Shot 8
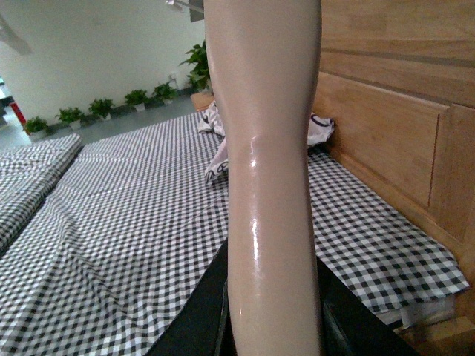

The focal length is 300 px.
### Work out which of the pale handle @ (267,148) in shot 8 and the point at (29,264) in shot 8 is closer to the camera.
pale handle @ (267,148) in shot 8

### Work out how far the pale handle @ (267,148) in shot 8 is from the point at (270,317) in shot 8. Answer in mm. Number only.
42

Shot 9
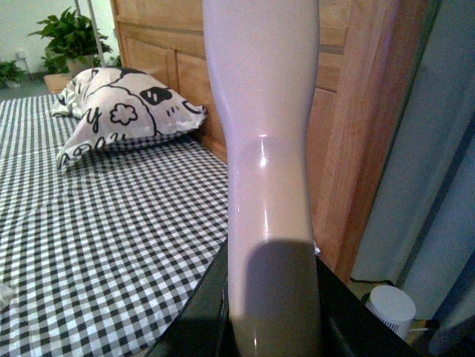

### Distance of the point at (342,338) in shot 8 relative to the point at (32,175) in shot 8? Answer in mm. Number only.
1387

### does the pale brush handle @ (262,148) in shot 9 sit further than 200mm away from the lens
no

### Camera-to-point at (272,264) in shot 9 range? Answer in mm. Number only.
69

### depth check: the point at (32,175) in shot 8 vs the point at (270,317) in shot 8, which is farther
point at (32,175) in shot 8

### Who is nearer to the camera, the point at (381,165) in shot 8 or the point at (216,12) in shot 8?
point at (216,12) in shot 8

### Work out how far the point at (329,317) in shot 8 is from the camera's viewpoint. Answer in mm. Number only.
71

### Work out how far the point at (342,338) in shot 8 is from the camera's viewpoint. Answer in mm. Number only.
66

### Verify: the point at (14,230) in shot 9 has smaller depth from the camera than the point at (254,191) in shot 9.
no

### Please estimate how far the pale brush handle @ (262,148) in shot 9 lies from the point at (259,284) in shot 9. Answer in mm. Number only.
35

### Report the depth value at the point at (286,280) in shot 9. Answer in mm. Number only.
69

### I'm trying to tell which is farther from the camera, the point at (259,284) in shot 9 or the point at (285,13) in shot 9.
point at (285,13) in shot 9

